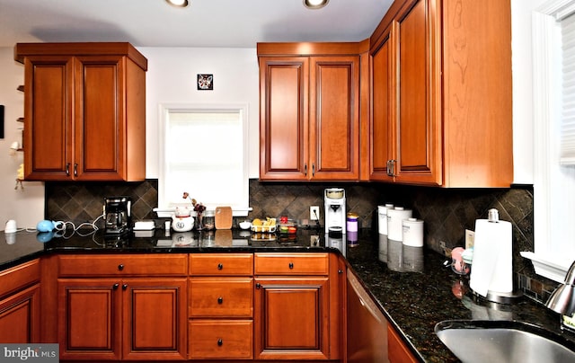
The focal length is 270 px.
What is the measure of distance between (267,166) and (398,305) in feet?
4.60

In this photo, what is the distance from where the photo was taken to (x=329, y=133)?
7.06 ft

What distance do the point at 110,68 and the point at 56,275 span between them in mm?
1552

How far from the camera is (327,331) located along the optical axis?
1868 millimetres

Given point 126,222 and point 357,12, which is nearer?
point 357,12

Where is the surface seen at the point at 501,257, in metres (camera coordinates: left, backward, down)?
(-0.88, -1.13, 0.31)

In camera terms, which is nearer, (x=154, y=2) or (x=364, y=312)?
(x=364, y=312)

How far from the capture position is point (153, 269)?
1860 millimetres

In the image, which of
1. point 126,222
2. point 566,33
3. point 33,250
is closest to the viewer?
point 566,33

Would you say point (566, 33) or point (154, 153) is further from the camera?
point (154, 153)

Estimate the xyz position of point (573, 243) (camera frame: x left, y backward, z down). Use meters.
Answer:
(-1.09, -1.04, 0.24)

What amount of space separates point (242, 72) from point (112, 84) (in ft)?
3.44

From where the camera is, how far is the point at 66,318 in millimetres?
1842

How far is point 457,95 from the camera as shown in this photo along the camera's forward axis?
47.1 inches

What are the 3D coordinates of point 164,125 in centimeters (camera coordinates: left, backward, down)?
(112, -249, -51)

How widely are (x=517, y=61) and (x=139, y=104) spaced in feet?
8.47

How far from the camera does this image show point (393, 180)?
66.9 inches

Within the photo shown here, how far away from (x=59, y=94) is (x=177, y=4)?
1.18 metres

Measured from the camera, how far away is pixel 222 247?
189 centimetres

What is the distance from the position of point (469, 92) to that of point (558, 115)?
12.6 inches

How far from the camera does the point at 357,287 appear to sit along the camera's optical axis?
1470mm

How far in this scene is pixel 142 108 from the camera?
7.98 ft

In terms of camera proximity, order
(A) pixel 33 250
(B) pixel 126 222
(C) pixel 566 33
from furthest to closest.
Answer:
1. (B) pixel 126 222
2. (A) pixel 33 250
3. (C) pixel 566 33
